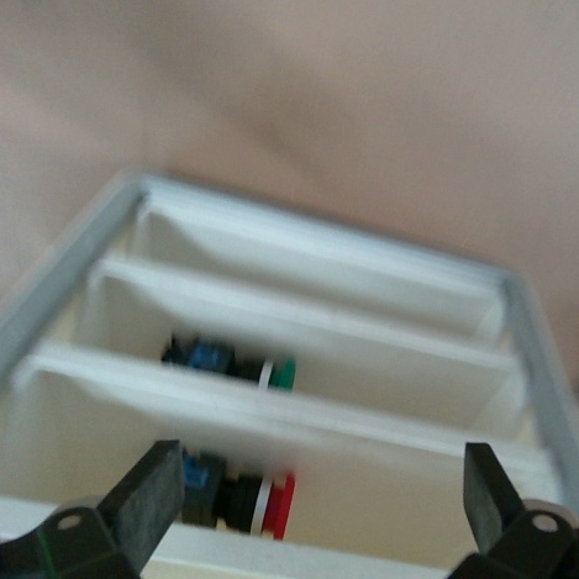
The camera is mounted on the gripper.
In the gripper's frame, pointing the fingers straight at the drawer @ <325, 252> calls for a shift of 0.9 centimetres left and 7.2 centimetres up.
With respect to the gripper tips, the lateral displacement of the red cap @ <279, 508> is 2.8 centimetres left.
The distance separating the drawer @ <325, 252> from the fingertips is 18.4 centimetres.
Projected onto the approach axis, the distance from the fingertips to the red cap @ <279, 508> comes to 7.6 centimetres.
